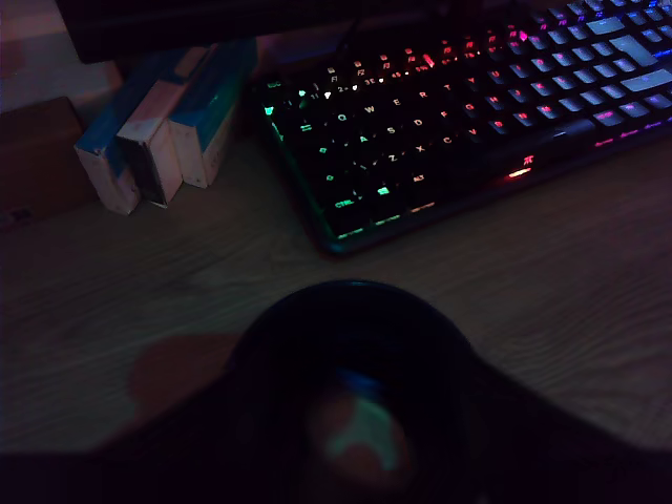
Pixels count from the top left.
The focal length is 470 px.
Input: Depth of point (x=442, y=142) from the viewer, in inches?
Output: I'd estimate 11.1 inches.
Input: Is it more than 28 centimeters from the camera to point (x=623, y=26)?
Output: Yes
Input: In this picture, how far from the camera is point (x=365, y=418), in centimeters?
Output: It's about 20.1 centimeters away.
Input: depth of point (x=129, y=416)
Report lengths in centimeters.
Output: The camera is 22.1 centimeters from point (x=129, y=416).
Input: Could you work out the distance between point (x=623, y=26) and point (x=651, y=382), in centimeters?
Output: roughly 26.8 centimeters
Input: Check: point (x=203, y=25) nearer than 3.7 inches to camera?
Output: No
